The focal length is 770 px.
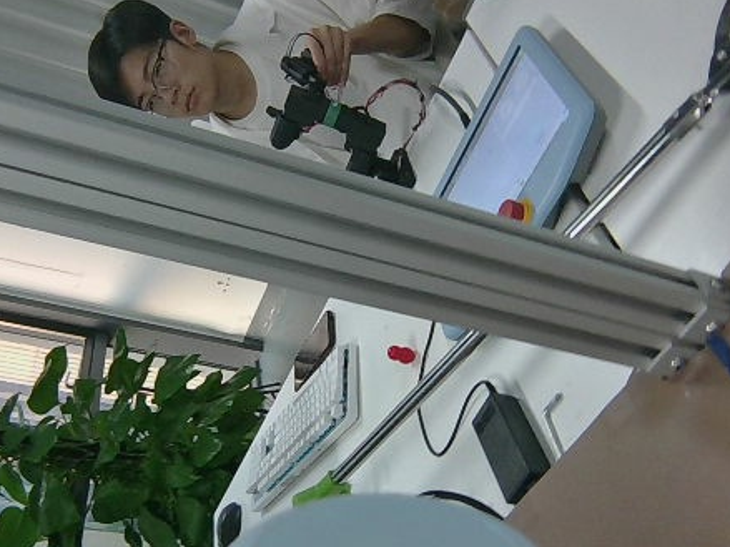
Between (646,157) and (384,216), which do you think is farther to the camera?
(646,157)

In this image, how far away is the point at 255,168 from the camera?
1.181ft

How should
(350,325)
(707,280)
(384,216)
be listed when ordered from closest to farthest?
(384,216) < (707,280) < (350,325)

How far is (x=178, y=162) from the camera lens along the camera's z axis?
34.7 cm

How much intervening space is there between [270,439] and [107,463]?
175.6cm

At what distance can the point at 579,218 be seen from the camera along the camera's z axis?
0.69 m

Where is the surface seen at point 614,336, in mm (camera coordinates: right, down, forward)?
(146, 38, 465)

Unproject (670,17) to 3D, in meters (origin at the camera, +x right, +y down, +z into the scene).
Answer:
(0.267, -0.224, 0.706)

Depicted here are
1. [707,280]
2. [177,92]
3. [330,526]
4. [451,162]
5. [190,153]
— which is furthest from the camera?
[177,92]

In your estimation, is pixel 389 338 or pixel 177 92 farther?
pixel 177 92

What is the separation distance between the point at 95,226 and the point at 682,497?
374mm

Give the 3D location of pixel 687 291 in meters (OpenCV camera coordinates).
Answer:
(0.184, 0.011, 0.455)

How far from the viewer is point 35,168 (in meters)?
0.34

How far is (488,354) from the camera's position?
841 mm

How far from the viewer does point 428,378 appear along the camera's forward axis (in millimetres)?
809

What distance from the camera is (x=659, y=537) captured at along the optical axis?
48.4 cm

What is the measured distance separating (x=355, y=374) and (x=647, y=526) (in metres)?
0.68

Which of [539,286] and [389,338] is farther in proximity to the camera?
[389,338]

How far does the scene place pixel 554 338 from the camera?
0.46 metres

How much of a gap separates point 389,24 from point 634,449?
104.1cm

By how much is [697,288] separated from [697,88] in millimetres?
261

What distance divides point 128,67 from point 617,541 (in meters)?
1.28

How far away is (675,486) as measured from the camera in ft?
1.58
